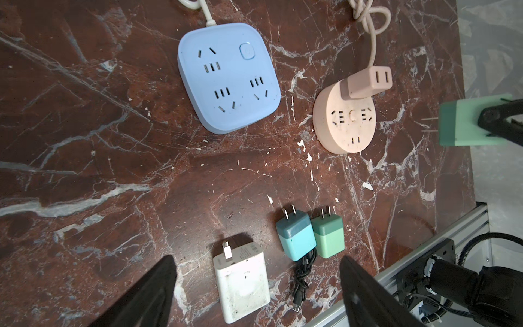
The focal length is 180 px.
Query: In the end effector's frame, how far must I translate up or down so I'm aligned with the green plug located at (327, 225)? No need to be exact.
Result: 10 centimeters down.
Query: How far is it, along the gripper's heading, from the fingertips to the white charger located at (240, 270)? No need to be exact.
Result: 7 centimeters.
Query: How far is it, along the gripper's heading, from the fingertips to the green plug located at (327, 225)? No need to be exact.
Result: 13 centimeters.
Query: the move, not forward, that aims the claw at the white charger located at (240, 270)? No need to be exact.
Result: 2 centimeters left, then 10 centimeters down.
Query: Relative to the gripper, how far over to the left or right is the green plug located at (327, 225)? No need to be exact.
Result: 9 centimeters right.
